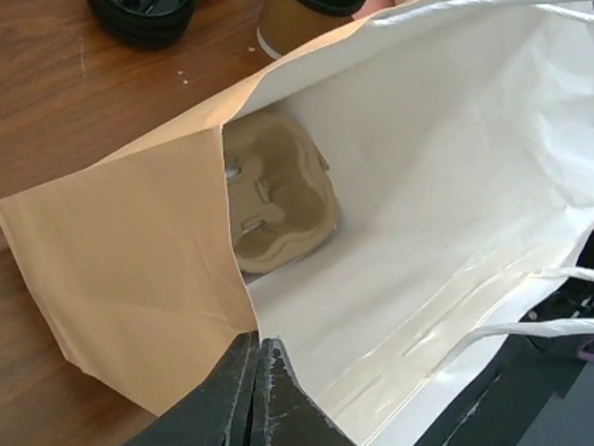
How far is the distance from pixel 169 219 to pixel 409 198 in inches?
7.97

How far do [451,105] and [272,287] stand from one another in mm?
159

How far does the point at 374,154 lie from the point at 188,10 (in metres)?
0.233

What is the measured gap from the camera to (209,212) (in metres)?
0.157

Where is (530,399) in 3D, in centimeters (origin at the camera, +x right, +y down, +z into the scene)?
(21.5, 16.3, 50.0)

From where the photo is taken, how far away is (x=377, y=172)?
0.352m

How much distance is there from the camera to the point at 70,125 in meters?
0.436

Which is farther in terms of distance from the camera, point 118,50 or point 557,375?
point 557,375

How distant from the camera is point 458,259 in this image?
31.2cm

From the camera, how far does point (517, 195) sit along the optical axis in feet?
1.021

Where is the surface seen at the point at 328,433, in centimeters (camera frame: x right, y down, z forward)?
(0.5, 3.1, 8.0)

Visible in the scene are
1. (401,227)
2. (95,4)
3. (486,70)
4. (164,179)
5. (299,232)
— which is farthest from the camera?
(95,4)

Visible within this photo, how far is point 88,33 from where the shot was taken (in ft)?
1.568

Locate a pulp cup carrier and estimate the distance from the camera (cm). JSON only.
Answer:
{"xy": [274, 199], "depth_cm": 40.2}

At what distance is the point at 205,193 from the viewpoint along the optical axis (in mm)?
156

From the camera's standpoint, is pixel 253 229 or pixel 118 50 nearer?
pixel 253 229

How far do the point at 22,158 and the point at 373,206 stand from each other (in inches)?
10.25

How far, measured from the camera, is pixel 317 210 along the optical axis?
0.388 metres
